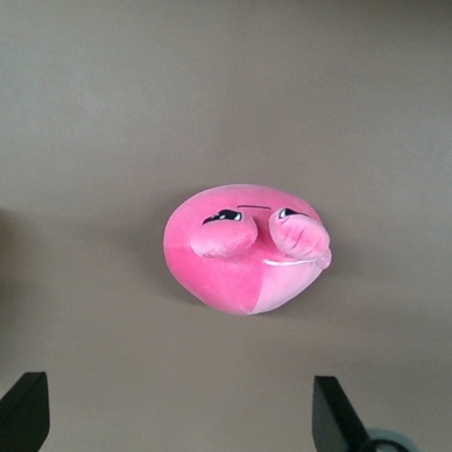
What's the z-distance of the toy seen at (244, 245) from the camera, in centimetres? Roughly is fine.
40 centimeters

Tell me the width of the toy seen at (244, 245) in the real world. Use centimetres. Roughly is fine.
16 centimeters

